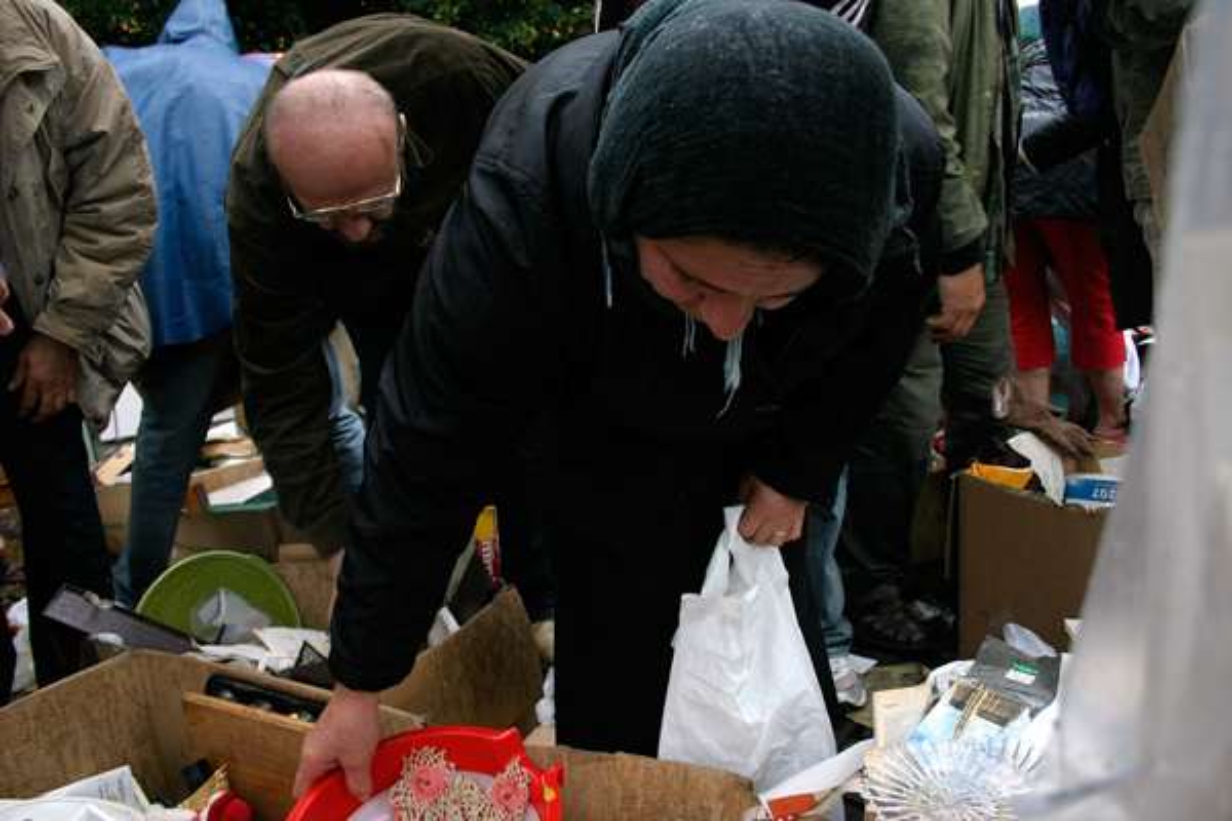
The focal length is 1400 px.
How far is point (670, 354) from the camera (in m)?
1.650
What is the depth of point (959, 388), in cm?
286.8
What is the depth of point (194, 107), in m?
2.769
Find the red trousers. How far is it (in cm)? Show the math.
Location: (1079, 290)
Opposite edges: (1042, 220), (1083, 370)
Size in the image = √((1083 - 1042)² + (370 - 220)²) = 156 px
Real size ≈ 36.4 cm
Distance from the camera = focal length · real size / size in the image = 1400 · 36.4 / 156 = 326.7 cm
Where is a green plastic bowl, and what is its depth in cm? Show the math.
Location: (216, 577)
Opposite edges: (142, 596), (286, 588)
Size in the image = √((286 - 142)² + (596 - 588)²) = 144 px
Real size ≈ 26.8 cm
Distance from the camera = focal length · real size / size in the image = 1400 · 26.8 / 144 = 260.6 cm
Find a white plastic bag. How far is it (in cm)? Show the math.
Location: (744, 672)
Opposite edges: (729, 507), (754, 789)
Size in the image = √((754 - 729)² + (789 - 507)²) = 283 px
Real size ≈ 36.8 cm
Distance from the camera = focal length · real size / size in the image = 1400 · 36.8 / 283 = 182.0 cm
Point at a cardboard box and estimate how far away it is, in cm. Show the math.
Location: (1021, 557)
Opposite edges: (972, 657), (1101, 442)
Size in the image = √((1101 - 972)² + (657 - 442)²) = 251 px
Real size ≈ 41.6 cm
Distance from the camera = focal length · real size / size in the image = 1400 · 41.6 / 251 = 232.0 cm
